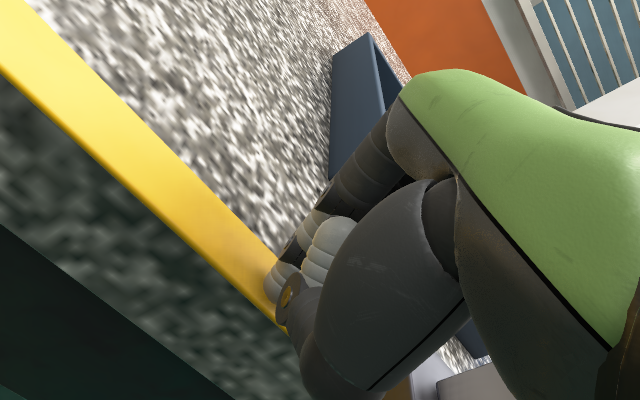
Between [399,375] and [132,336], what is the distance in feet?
0.529

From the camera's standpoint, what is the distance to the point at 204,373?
0.670 ft

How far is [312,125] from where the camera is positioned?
1.095 feet

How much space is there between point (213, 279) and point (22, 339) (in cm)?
12.2

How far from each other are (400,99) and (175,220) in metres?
0.079

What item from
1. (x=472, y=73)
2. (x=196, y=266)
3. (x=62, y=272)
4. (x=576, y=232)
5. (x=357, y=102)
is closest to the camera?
(x=576, y=232)

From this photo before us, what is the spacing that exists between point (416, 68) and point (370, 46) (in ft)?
8.759

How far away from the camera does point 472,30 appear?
282.9 centimetres

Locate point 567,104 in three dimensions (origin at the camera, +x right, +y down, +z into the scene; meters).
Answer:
(1.499, -0.578, 2.904)

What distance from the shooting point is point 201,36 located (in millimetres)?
246

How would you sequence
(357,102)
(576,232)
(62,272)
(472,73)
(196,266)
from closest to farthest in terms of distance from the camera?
(576,232), (472,73), (196,266), (62,272), (357,102)

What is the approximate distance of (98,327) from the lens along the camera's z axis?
220mm

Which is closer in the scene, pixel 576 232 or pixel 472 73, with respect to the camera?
pixel 576 232

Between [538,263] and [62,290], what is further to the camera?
[62,290]

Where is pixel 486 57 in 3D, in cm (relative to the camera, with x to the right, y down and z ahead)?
(101.3, -86.7, 291.7)

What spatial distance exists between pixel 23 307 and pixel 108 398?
0.072 m

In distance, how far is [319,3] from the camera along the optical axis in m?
0.587

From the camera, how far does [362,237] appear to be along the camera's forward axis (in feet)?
0.317

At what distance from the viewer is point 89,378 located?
0.243m

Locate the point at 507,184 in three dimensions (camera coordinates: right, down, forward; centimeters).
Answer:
(2.9, -0.2, 7.4)

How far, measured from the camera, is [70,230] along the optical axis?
161mm

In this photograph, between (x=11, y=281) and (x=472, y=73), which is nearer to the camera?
(x=472, y=73)

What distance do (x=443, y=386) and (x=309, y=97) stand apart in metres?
0.227
